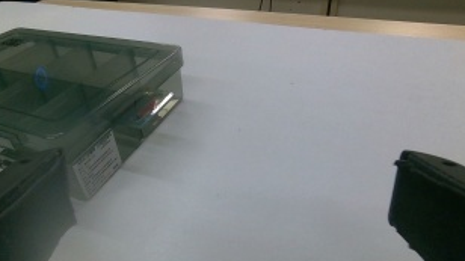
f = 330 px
How wide does the hand have to open to take the small printed label at (98, 163)?
31 mm
Which sits further from the lens, the small printed label at (98, 163) or the box?
the box
